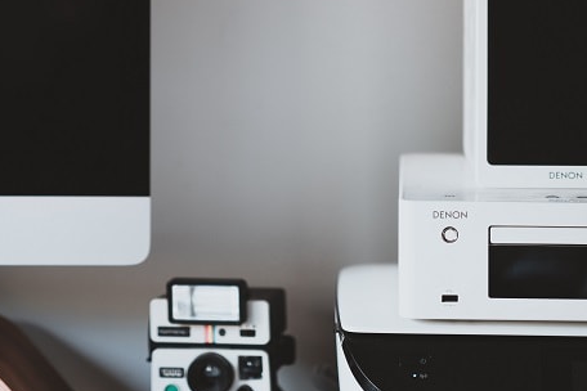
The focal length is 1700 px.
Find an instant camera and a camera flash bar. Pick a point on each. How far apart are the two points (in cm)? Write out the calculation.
Instant camera: at (216, 368), depth ≈ 142.5 cm
Camera flash bar: at (206, 301), depth ≈ 142.4 cm
Offset across the image ≈ 5.7 cm
Depth offset = 142.5 - 142.4 = 0.1 cm
Distance = √(offset across the image² + depth offset²) = √(5.7² + 0.1²) = 5.7 cm
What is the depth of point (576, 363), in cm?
127.4
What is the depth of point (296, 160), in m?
1.598
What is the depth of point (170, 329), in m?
1.432
